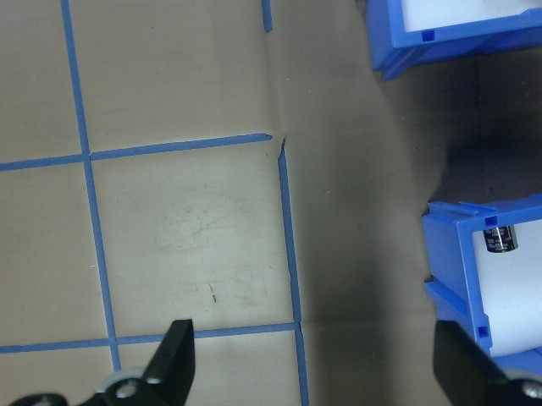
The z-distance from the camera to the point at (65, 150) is 48.5 centimetres.
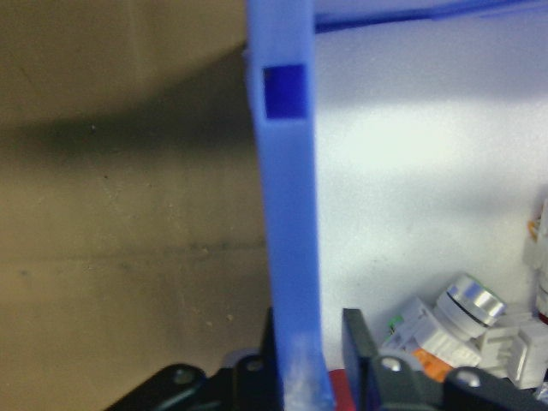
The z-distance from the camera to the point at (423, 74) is 21.3 centimetres.
